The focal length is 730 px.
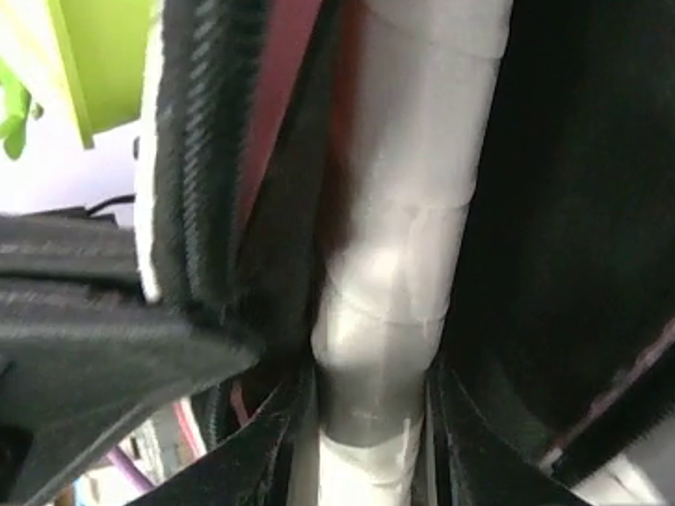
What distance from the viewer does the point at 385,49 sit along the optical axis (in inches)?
3.86

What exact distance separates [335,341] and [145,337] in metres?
0.040

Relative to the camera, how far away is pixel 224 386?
4.95 inches

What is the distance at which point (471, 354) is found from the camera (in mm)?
178

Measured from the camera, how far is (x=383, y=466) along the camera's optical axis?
14.7 centimetres

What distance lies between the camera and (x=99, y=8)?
352mm

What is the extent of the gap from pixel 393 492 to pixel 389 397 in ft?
0.097

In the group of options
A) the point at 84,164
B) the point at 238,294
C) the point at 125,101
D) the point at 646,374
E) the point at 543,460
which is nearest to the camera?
the point at 238,294

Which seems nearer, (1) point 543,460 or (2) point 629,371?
(2) point 629,371

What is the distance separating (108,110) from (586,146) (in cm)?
31.5

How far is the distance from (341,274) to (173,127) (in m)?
0.059

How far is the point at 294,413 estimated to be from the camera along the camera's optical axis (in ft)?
0.384

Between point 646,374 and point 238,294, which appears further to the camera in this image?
point 646,374

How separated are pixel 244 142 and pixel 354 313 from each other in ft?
0.194

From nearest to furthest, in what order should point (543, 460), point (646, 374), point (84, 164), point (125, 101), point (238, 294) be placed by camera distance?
1. point (238, 294)
2. point (646, 374)
3. point (543, 460)
4. point (125, 101)
5. point (84, 164)

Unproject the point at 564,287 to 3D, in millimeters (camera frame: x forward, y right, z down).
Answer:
(138, 44, 7)

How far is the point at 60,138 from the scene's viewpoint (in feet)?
2.213

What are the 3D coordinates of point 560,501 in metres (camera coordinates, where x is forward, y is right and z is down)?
(0.079, 0.025, 0.028)

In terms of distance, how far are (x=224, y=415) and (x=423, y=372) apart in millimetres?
37

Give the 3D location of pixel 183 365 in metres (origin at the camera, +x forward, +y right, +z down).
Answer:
(0.106, -0.022, 0.016)

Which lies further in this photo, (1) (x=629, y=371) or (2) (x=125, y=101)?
(2) (x=125, y=101)

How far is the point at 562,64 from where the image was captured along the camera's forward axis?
0.405 feet

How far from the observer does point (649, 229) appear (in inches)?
4.45
